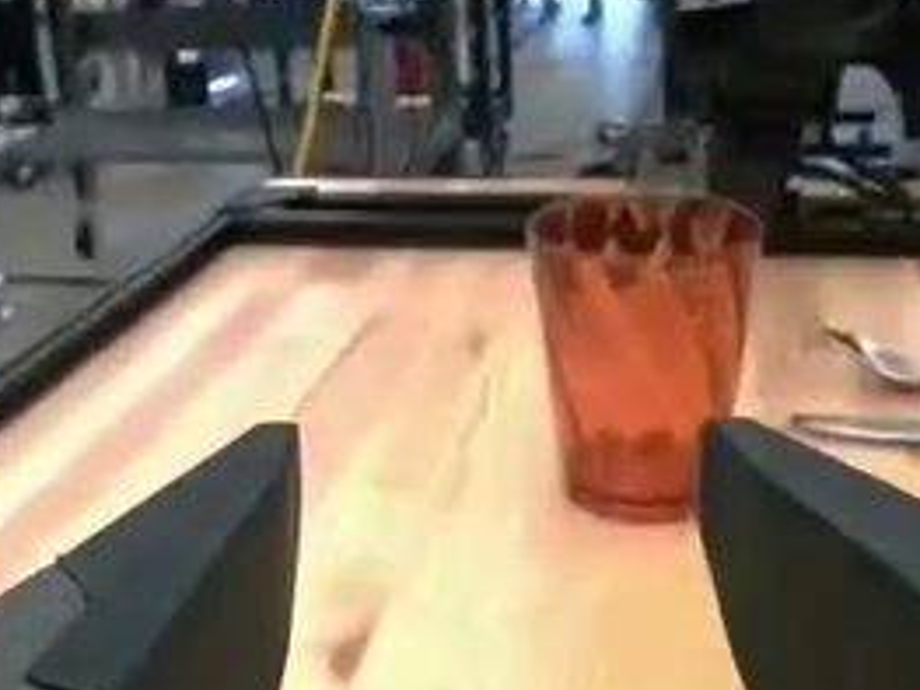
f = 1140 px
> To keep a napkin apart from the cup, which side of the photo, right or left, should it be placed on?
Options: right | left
left
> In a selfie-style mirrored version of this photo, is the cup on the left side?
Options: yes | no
yes
